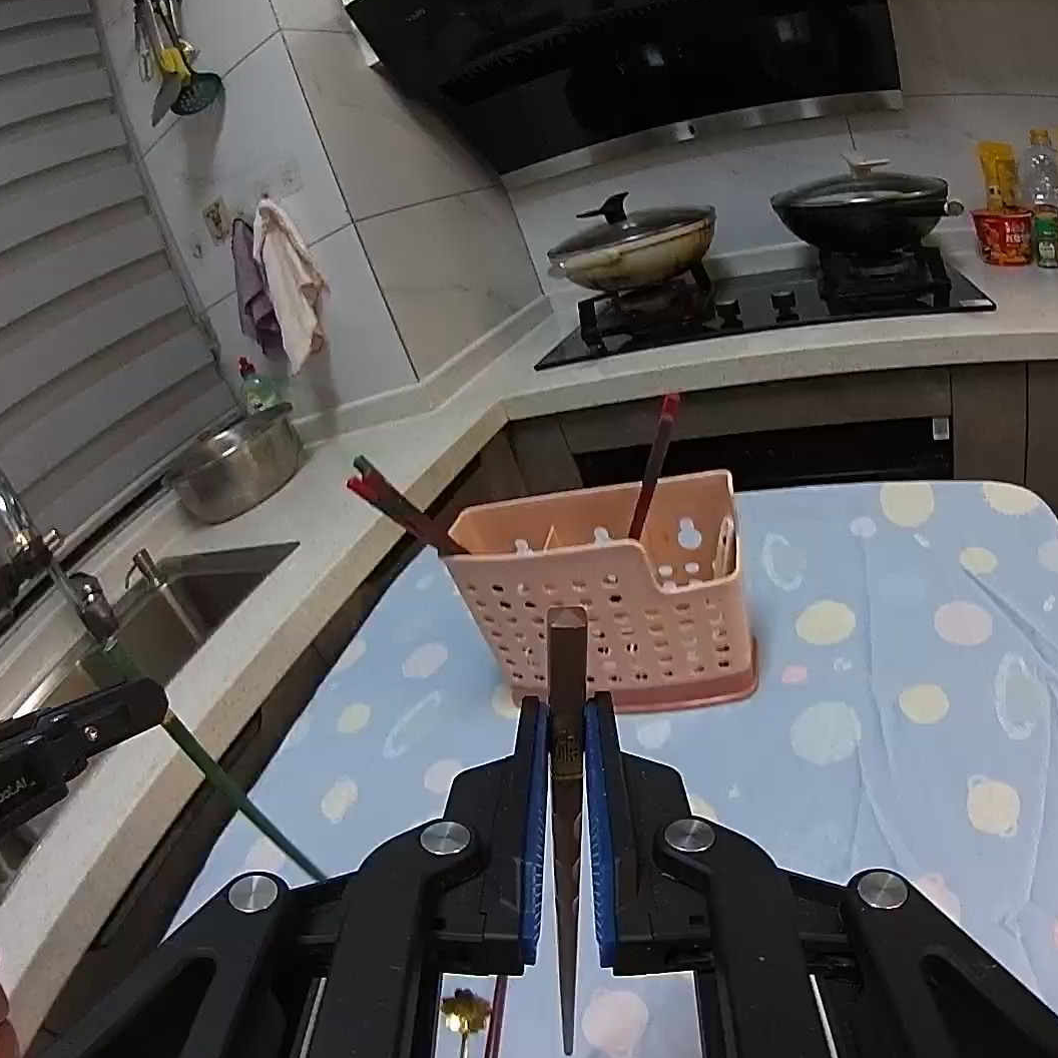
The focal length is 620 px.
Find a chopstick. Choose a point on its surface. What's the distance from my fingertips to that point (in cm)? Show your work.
Where the fingertips would meet: pixel (574, 734), depth ≈ 12.9 cm
Chopstick: pixel (668, 403), depth ≈ 30.9 cm
Ahead = object depth - fingertip depth = 30.9 - 12.9 = 18.0 cm
Right of the fingertips ≈ 5.0 cm
Down from the fingertips ≈ -11.9 cm
Distance = √(ahead² + right² + down²) = √(18.0² + 5.0² + (-11.9)²) = 22.1 cm
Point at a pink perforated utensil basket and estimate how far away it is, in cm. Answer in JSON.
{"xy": [663, 597], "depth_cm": 36.0}
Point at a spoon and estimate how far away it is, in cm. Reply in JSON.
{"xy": [463, 1009], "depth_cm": 26.4}
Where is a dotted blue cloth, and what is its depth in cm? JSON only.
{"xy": [947, 719], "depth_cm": 32.8}
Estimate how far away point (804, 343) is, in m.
0.754
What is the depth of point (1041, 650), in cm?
33.4
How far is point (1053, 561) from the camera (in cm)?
38.8
